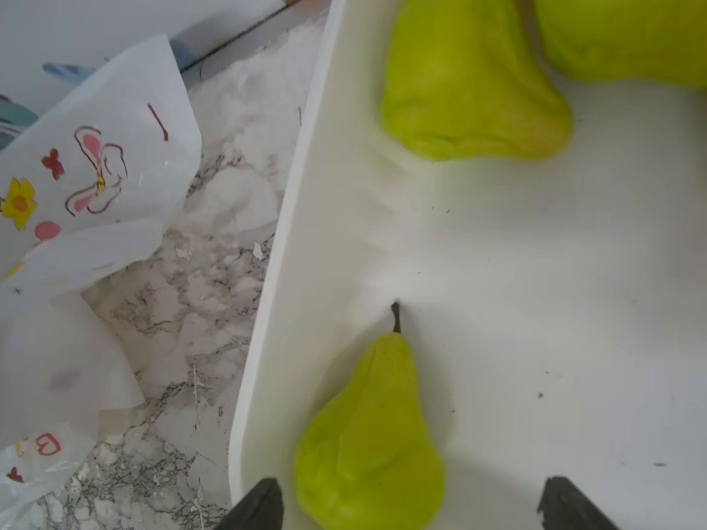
For the TCP to aim directly at the tray seen at (601, 318), the required in-plane correction is nine centimetres to the right and one centimetre up.
Aligning the TCP with the green pear seen at (372, 458) requires a shift to the left.
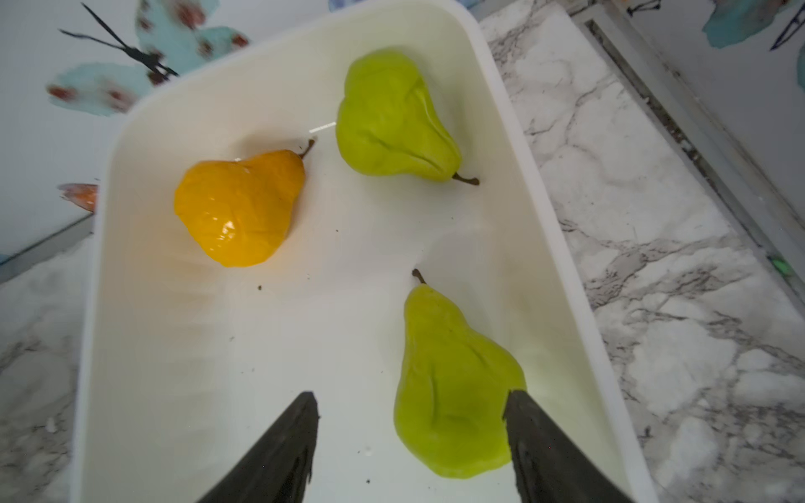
For the TCP to aim directly at the orange pear seen at (239, 208), the required in-plane correction is ten centimetres to the left and three centimetres up.
Aligning the TCP with the white tray seen at (144, 304) requires a shift to the left.
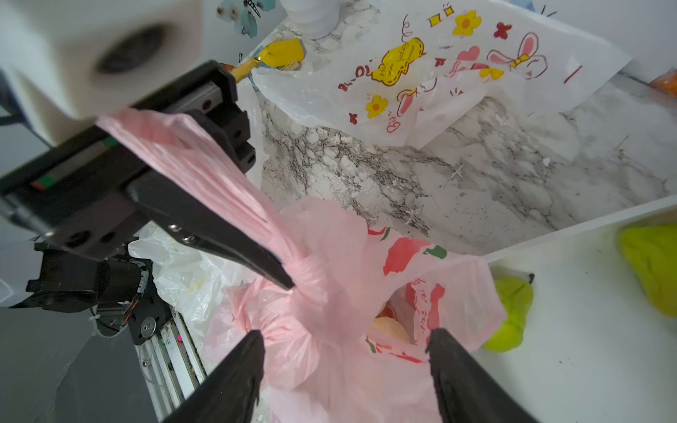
For the TCP to aim directly at the doodle bag seen at (439, 73), the required in-plane correction is thirteen centimetres to the right and ten centimetres up.
Aligning the TCP with the knot seen at (311, 277) requires a shift to the left.
